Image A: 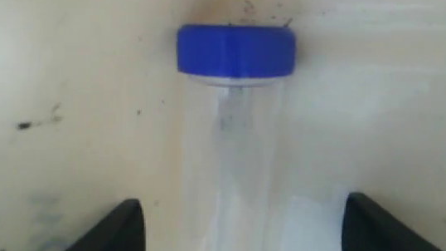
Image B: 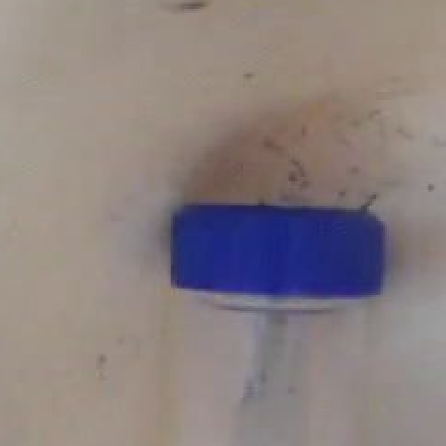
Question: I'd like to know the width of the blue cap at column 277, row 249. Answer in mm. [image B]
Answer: About 12 mm.

